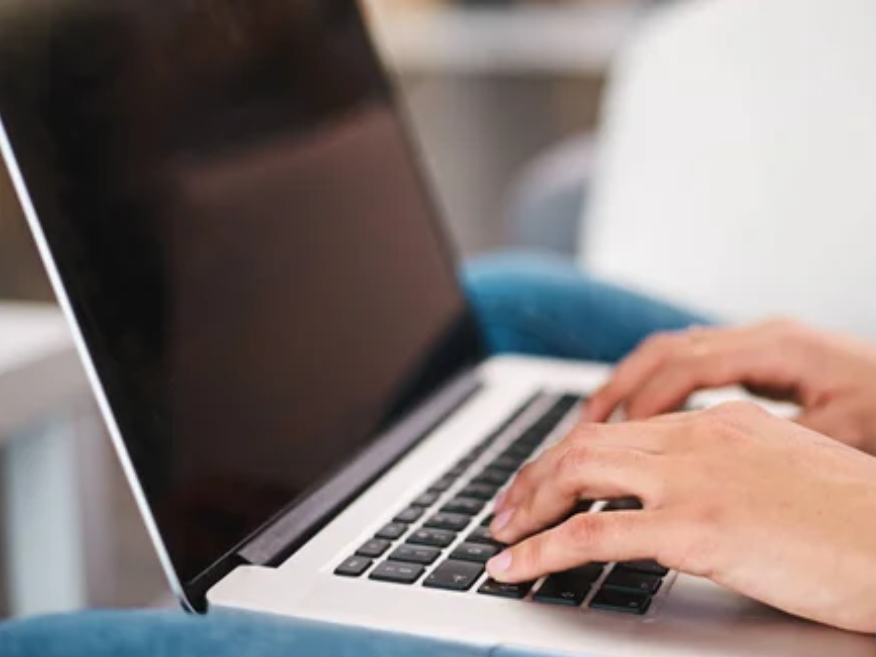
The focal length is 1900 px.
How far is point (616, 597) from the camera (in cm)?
58.5
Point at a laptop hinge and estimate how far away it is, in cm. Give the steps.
Pixel: (340, 486)
Edges: (191, 601), (478, 377)
Span in pixels = sqrt((478 - 191)^2 + (601 - 377)^2) = 364 px
Physical span ≈ 13.0 cm
Distance from the camera = focal length * physical span / span in pixels = 1900 * 13.0 / 364 = 67.9 cm
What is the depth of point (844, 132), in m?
0.994
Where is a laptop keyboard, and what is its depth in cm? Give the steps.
Pixel: (468, 540)
Edges: (391, 520), (666, 569)
Span in pixels = sqrt((666 - 391)^2 + (569 - 520)^2) = 279 px
Physical span ≈ 9.2 cm
Distance from the camera = focal length * physical span / span in pixels = 1900 * 9.2 / 279 = 62.7 cm
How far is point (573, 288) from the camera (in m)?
0.885
